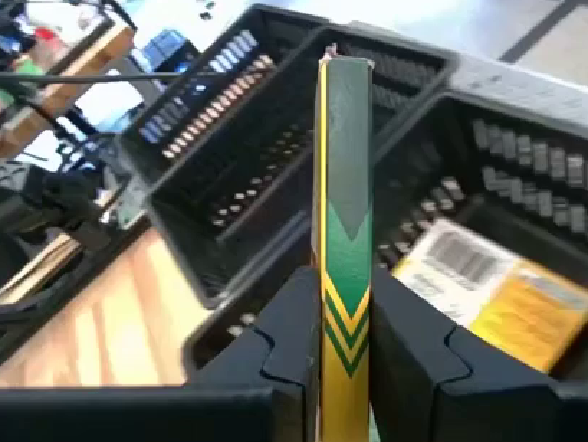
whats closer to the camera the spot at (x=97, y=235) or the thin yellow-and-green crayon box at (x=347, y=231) the thin yellow-and-green crayon box at (x=347, y=231)
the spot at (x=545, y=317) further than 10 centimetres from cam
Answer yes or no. yes
